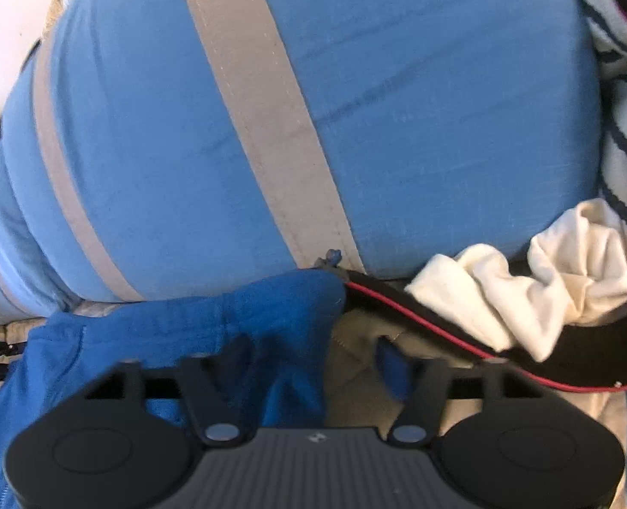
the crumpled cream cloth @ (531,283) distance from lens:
13 cm.
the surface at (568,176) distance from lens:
12 cm.
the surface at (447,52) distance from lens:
11 cm.
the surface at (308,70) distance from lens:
13 cm.
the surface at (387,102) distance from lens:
13 cm.
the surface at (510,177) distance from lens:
13 cm.
